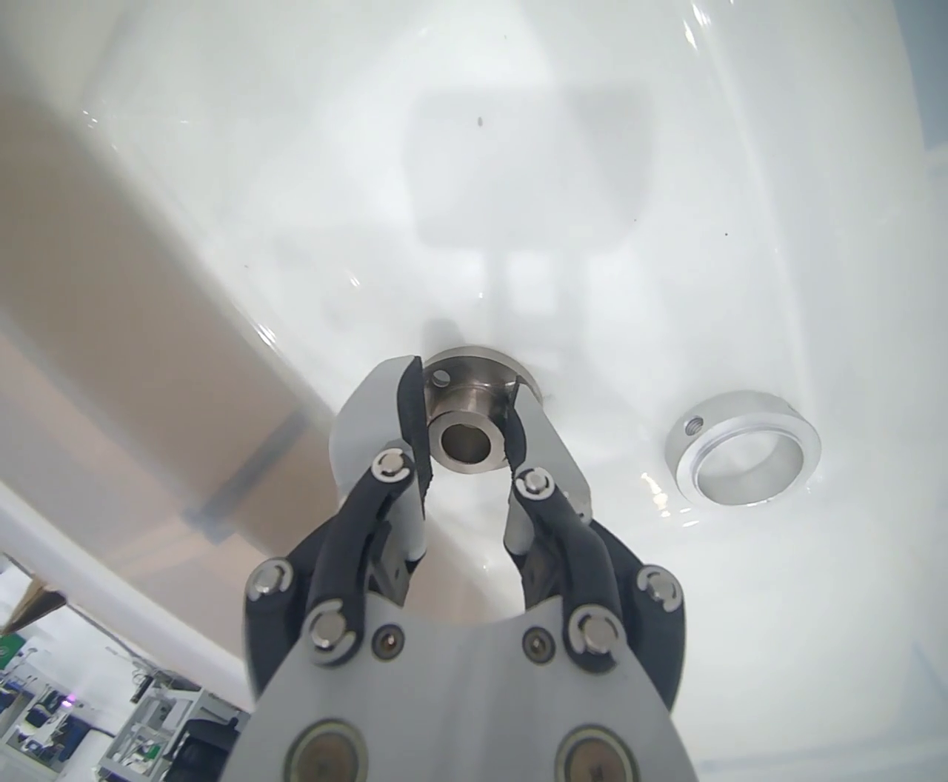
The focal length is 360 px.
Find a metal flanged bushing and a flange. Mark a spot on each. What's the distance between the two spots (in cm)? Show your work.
Metal flanged bushing: at (738, 446), depth ≈ 13.4 cm
Flange: at (469, 383), depth ≈ 13.4 cm
Gap across the image ≈ 10.8 cm
Depth gap = 13.4 − 13.4 = 0.0 cm
Total distance = √(gap across the image² + depth gap²) = √(10.8² + 0.0²) = 10.8 cm
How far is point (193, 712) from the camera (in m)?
2.360
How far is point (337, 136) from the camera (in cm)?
10.7
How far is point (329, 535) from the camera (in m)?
0.077
